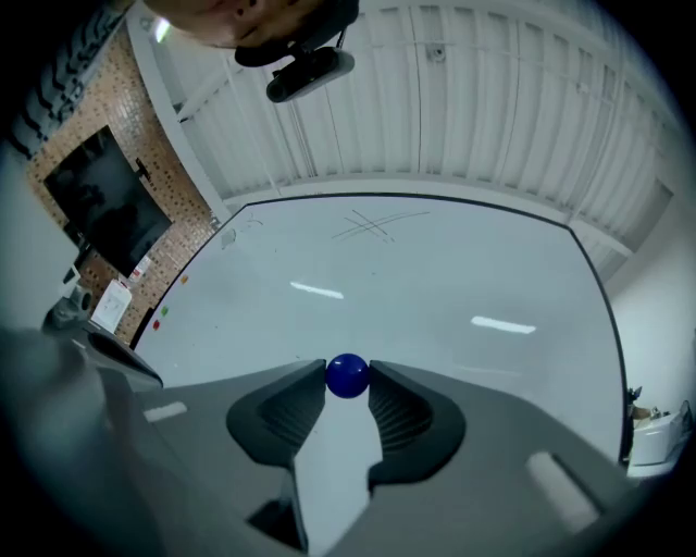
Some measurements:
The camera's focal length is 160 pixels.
1. Quick one: depth of the small round blue magnet near (346,376) in cm?
9.9 centimeters.
2. Between the small round blue magnet near (346,376) and the whiteboard near (435,272), what's the distance in cm?
21.5 centimeters.
3. which one is more distant the point at (474,172) or the whiteboard near (435,272)
The point at (474,172).
4. Any idea how far the point at (439,331) is from the point at (277,183) in cm?
209.5 centimeters.
5. camera to the point at (439,331) longer than camera to the point at (408,285)? (yes/no)
No.
6. How far from the camera would you say the point at (277,183) is in cm?
165.7 centimeters.
